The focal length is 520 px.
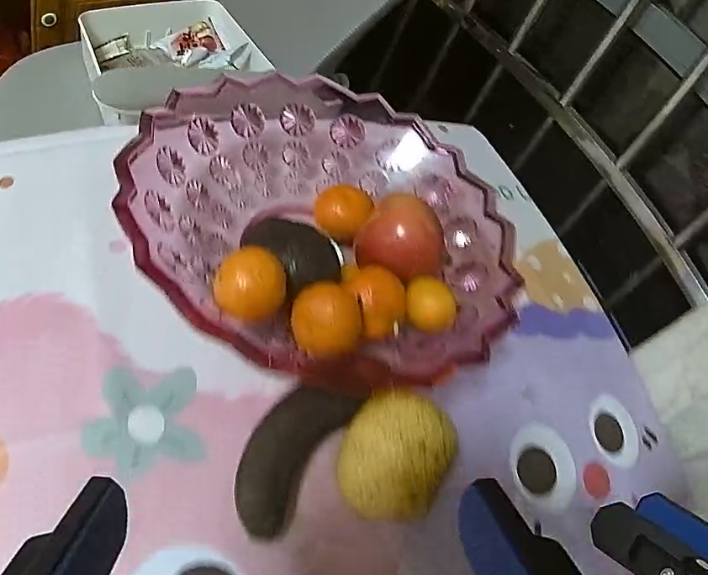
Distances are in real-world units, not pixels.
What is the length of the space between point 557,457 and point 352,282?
0.211 metres

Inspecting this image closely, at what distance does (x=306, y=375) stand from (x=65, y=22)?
1.056 m

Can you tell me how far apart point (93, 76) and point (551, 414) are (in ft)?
2.259

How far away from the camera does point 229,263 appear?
0.269 m

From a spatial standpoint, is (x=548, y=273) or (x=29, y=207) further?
(x=548, y=273)

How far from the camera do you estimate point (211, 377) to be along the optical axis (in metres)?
0.298

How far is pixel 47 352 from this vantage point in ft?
0.873

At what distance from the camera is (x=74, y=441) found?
24.4 cm

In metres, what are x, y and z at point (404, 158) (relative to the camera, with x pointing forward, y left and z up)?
(0.419, -0.042, 0.106)

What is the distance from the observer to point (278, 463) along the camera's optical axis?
258 millimetres

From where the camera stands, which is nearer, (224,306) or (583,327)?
(224,306)

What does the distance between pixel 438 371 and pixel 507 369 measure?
13.9 centimetres

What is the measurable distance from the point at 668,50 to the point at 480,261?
39.9 centimetres

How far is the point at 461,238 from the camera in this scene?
390mm

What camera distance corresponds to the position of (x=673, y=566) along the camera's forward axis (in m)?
0.129

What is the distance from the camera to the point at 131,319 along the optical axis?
29.9 cm

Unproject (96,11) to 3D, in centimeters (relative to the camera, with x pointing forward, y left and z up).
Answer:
(67.8, 39.1, 46.2)

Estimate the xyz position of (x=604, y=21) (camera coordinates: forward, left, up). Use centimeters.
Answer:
(53.6, -32.2, 33.9)

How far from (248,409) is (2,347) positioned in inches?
6.13

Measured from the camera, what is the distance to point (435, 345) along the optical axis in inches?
11.87

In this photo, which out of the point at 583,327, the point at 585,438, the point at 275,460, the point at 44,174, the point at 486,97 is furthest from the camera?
the point at 486,97

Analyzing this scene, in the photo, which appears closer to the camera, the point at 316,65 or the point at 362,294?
the point at 362,294

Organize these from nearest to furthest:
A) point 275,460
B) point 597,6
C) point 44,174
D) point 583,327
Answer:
point 275,460 → point 44,174 → point 583,327 → point 597,6
